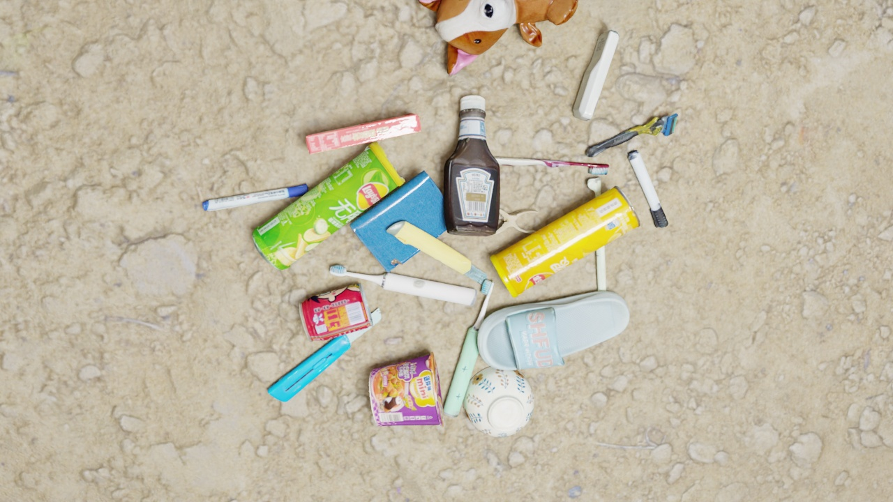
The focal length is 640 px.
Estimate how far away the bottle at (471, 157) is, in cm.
90.0
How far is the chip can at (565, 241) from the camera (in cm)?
93.7
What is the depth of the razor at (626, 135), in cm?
96.0
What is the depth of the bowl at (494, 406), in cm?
99.4
